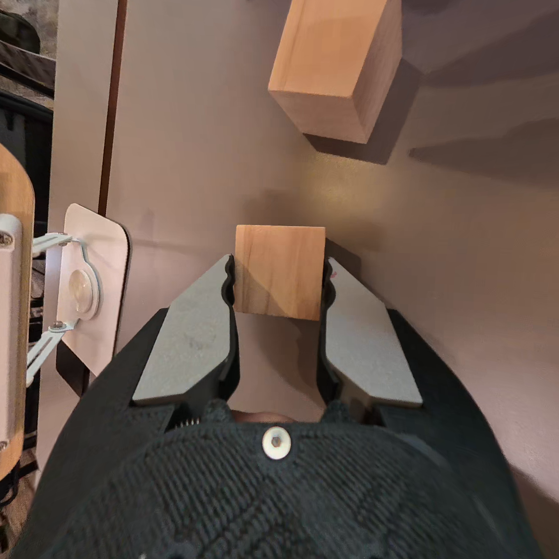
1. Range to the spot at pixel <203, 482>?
roughly 4.4 cm
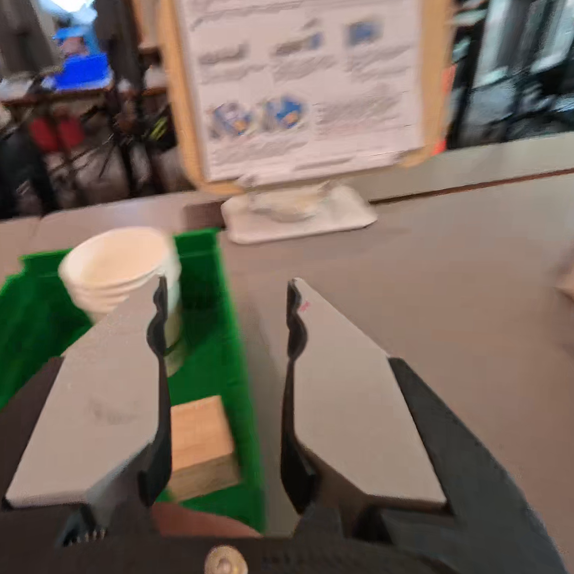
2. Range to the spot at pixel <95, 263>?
roughly 28.4 cm
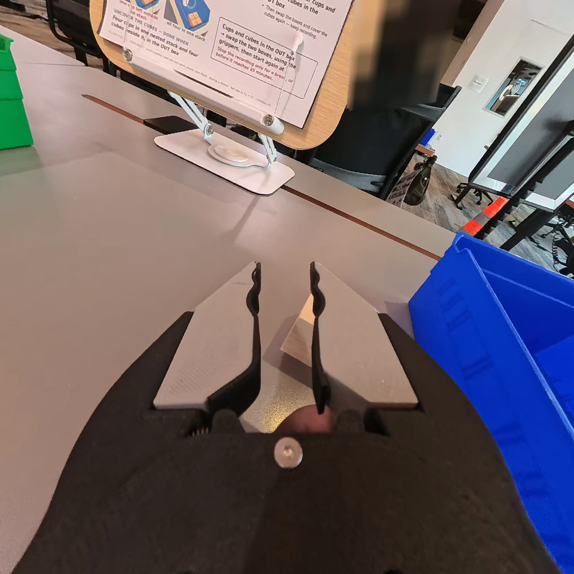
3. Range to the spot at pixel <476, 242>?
roughly 25.3 cm
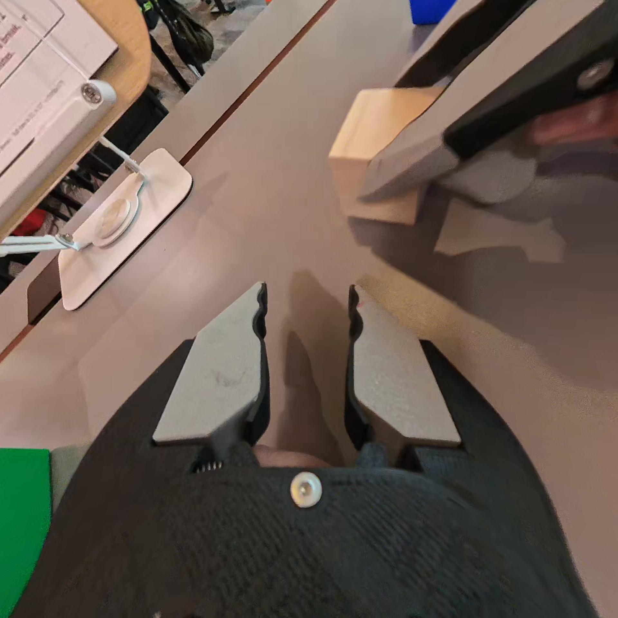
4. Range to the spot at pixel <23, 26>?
roughly 17.7 cm
